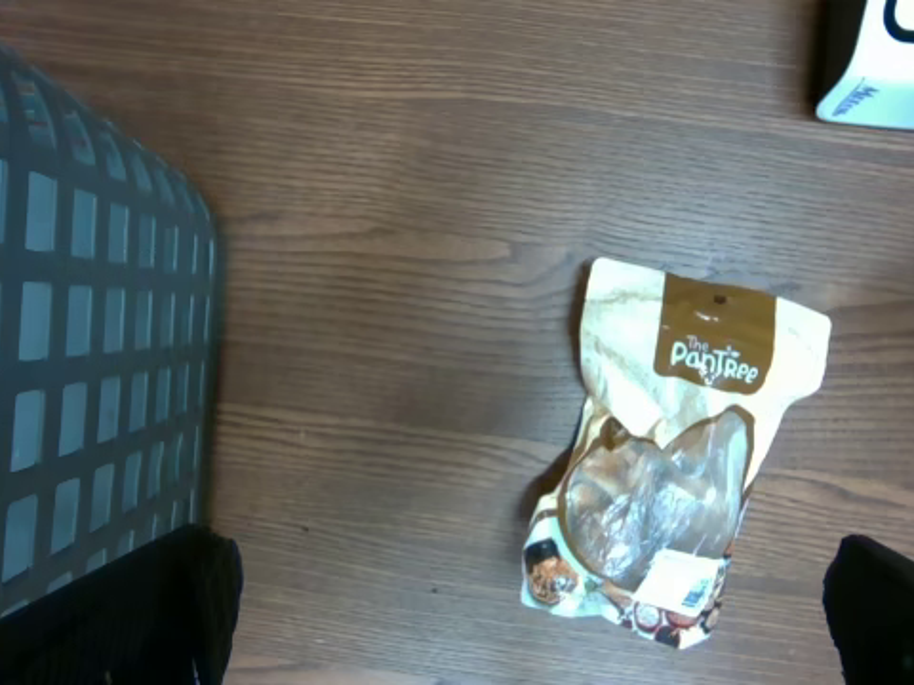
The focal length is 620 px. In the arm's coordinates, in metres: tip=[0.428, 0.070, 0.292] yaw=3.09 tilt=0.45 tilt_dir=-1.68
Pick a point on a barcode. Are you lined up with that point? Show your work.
Barcode: pixel (694, 598)
Going straight down, the gripper lands at: (510, 392)
Offset right in the picture ≈ 0.111 m
Offset up in the picture ≈ -0.121 m
Picture right, in the arm's axes = (cos(yaw), sin(yaw)) = (cos(3.09), sin(3.09)) = (-0.999, 0.052)
Picture up, in the arm's axes = (-sin(yaw), cos(yaw)) = (-0.052, -0.999)
Move = offset right × picture right + offset up × picture up = 0.111 × (-0.999, 0.052) + (-0.121) × (-0.052, -0.999) = (-0.105, 0.127) m
Target = tip + move = (0.428, 0.070) + (-0.105, 0.127) = (0.323, 0.197) m
Distance to move = √((-0.105)² + 0.127²) = 0.165 m
Lined up (within 0.02 m)? 0.165 ≥ 0.02, so no
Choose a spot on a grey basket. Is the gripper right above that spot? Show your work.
Grey basket: pixel (67, 278)
Going straight down, the gripper lands at: (510, 392)
Offset right in the picture ≈ -0.163 m
Offset up in the picture ≈ 0.055 m
Picture right, in the arm's axes = (cos(yaw), sin(yaw)) = (cos(3.09), sin(3.09)) = (-0.999, 0.052)
Picture up, in the arm's axes = (-sin(yaw), cos(yaw)) = (-0.052, -0.999)
Move = offset right × picture right + offset up × picture up = -0.163 × (-0.999, 0.052) + 0.055 × (-0.052, -0.999) = (0.160, -0.063) m
Target = tip + move = (0.428, 0.070) + (0.160, -0.063) = (0.588, 0.007) m
Distance to move = √(0.160² + (-0.063)²) = 0.172 m
Lined up (within 0.02 m)? 0.172 ≥ 0.02, so no
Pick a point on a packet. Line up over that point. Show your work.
Packet: pixel (701, 351)
Going straight down, the gripper lands at: (510, 392)
Offset right in the picture ≈ 0.109 m
Offset up in the picture ≈ 0.029 m
Picture right, in the arm's axes = (cos(yaw), sin(yaw)) = (cos(3.09), sin(3.09)) = (-0.999, 0.052)
Picture up, in the arm's axes = (-sin(yaw), cos(yaw)) = (-0.052, -0.999)
Move = offset right × picture right + offset up × picture up = 0.109 × (-0.999, 0.052) + 0.029 × (-0.052, -0.999) = (-0.110, -0.023) m
Target = tip + move = (0.428, 0.070) + (-0.110, -0.023) = (0.318, 0.047) m
Distance to move = √((-0.110)² + (-0.023)²) = 0.112 m
Lined up to begin with (within 0.02 m)? 0.112 ≥ 0.02, so no
